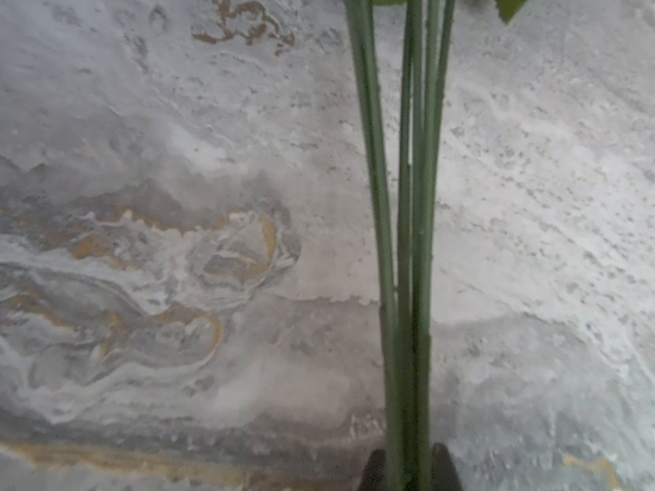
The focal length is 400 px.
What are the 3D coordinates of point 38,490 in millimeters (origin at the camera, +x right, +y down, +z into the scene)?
(-67, 55, 112)

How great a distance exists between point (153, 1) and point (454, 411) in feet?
0.448

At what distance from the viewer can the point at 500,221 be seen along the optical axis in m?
0.110

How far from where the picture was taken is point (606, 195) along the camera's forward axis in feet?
0.354

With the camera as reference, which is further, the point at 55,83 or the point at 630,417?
the point at 55,83

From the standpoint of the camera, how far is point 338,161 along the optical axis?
115mm

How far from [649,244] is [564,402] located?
0.171ft

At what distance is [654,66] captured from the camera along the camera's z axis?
0.364ft

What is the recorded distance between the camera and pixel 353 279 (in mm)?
111

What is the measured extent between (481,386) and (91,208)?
0.113 metres

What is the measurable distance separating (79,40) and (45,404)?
90 millimetres

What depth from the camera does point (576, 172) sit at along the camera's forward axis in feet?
0.358

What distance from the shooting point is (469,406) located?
4.12 inches

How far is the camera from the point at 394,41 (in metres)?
0.117

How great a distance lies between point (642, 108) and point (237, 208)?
0.128 m

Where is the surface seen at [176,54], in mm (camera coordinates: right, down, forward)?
(-40, -50, 122)

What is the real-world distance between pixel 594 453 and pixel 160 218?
0.439 feet

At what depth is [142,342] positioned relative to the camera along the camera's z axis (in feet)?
0.374

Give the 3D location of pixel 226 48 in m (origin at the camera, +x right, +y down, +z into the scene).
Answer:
(-0.027, -0.052, 0.122)
